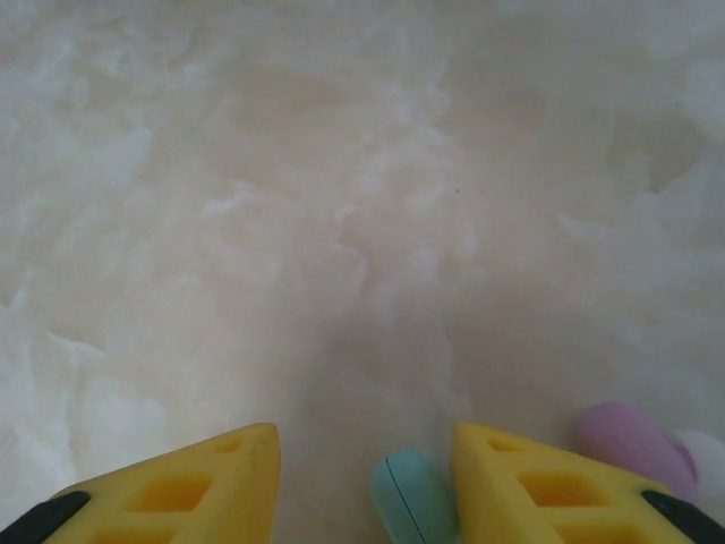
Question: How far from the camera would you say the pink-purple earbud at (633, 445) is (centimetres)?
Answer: 8 cm

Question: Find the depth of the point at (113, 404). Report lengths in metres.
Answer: 0.13 m

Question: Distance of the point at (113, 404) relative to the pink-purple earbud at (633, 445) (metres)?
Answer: 0.13 m

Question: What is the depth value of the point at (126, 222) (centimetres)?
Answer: 15 cm

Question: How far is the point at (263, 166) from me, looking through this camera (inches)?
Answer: 6 in

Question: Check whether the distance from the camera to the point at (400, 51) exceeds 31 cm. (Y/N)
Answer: N

